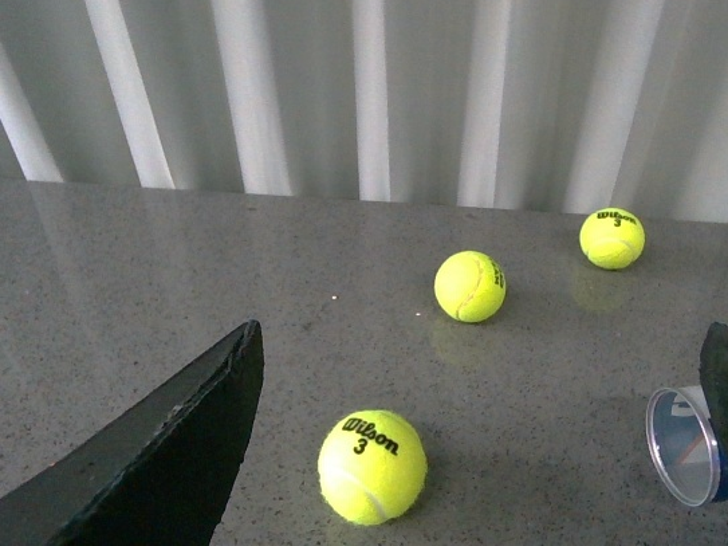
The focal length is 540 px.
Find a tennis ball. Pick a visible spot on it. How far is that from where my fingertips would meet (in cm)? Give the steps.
Where the fingertips would meet: at (475, 344), depth ~ 10.2 cm
Tennis ball: at (370, 458), depth ~ 31.4 cm
Forward = object depth - fingertip depth = 31.4 - 10.2 = 21.2 cm
Right of the fingertips ~ -4.3 cm
Down from the fingertips ~ 11.1 cm
Total distance = sqrt(forward**2 + right**2 + down**2) = sqrt(21.2**2 + (-4.3)**2 + 11.1**2) = 24.3 cm
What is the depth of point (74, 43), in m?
0.634
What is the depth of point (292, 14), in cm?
59.7
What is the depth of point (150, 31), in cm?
60.2
